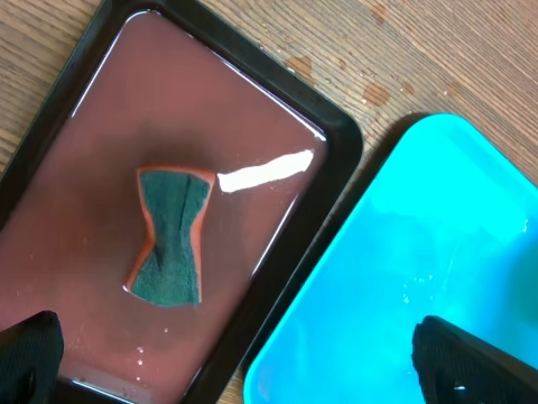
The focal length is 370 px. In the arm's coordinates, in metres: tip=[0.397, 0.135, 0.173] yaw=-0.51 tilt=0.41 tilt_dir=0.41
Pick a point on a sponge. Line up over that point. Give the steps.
Sponge: at (174, 186)
Where the gripper would land: (179, 224)
Offset right in the image ≈ -0.003 m
Offset up in the image ≈ 0.026 m
Image right, in the arm's axes = (cos(yaw), sin(yaw)) = (cos(-0.51), sin(-0.51)) = (0.873, -0.488)
Image up, in the arm's axes = (-sin(yaw), cos(yaw)) = (0.488, 0.873)
Move = offset right · image right + offset up · image up = -0.003 · (0.873, -0.488) + 0.026 · (0.488, 0.873) = (0.010, 0.024) m
New position = tip + move = (0.397, 0.135) + (0.010, 0.024) = (0.407, 0.159) m
Distance to move = √(0.010² + 0.024²) = 0.026 m
Lined up before moving (within 0.02 m)? 0.026 ≥ 0.02, so no
